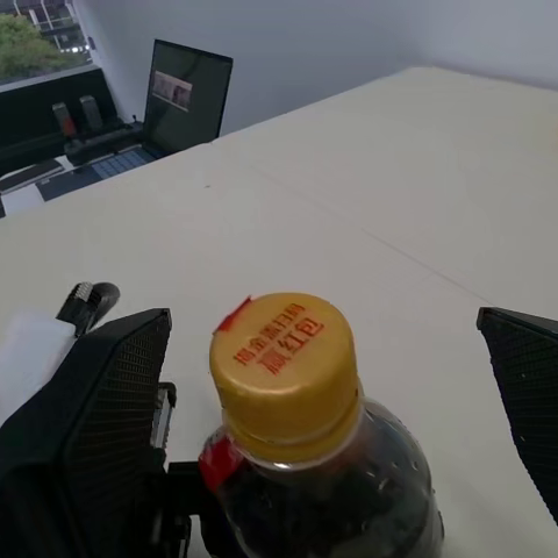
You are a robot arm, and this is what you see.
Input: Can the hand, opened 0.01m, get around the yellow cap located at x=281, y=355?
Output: no
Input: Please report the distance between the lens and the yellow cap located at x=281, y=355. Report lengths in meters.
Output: 0.082
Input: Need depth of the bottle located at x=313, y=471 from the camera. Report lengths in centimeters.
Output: 9.5
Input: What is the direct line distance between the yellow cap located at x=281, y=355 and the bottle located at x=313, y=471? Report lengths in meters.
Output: 0.030
